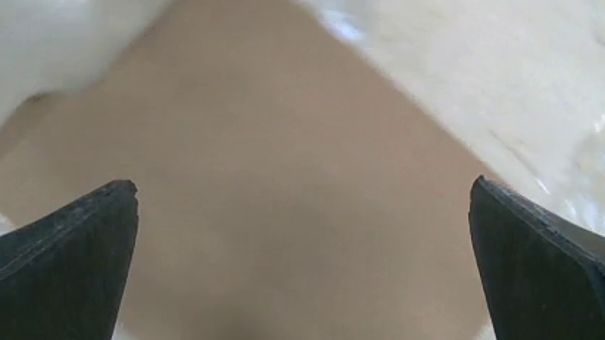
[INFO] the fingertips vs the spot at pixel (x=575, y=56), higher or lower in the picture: Lower.
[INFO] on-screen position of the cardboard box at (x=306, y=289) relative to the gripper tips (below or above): Below.
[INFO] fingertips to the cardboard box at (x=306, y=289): 0.082 m.
